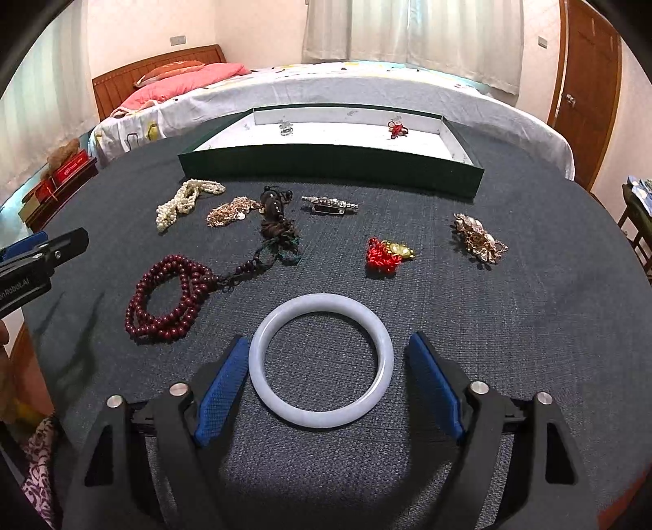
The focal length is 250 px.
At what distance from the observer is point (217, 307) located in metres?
0.14

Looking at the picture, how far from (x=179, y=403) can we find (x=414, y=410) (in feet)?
0.32

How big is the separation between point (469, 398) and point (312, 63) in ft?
7.19

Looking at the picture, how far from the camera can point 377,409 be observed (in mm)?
100

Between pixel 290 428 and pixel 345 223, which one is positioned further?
pixel 345 223

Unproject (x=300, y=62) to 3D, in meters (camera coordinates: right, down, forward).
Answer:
(-0.236, -1.704, 1.477)

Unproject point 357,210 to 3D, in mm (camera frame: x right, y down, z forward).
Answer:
(22, -50, 195)

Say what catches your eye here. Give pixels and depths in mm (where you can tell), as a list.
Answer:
- pearl strand (186, 202)
- green tray (329, 164): 217 mm

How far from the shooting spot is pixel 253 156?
0.728ft

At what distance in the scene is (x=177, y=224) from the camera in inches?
7.71

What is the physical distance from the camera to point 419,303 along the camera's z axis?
137 millimetres

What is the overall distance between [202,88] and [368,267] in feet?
4.43

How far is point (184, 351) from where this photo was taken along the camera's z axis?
119 mm

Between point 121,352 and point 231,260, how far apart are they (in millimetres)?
103

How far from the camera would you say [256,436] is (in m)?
0.09

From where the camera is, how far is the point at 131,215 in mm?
218

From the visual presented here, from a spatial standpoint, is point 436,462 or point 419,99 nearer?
point 436,462

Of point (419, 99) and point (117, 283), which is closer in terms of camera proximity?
point (117, 283)
